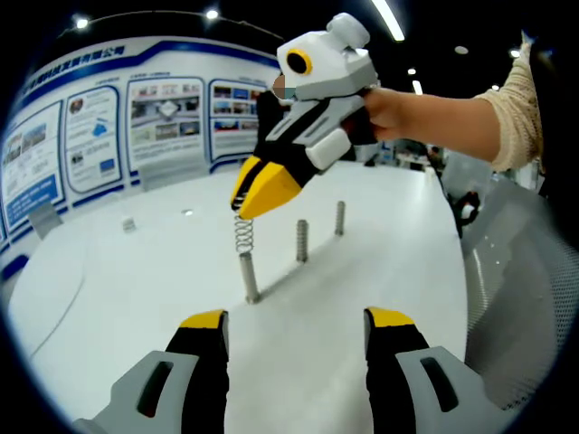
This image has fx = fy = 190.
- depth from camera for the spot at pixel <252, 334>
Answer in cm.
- It's about 14.8 cm away.
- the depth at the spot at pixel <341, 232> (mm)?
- Its depth is about 324 mm.
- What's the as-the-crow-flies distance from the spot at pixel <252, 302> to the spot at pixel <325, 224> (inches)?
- The distance is about 8.8 in.
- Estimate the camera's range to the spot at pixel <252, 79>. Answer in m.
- Approximately 2.126 m.
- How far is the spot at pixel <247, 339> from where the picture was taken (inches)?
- It's roughly 5.6 in from the lens.
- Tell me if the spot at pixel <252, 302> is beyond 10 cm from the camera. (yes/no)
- yes
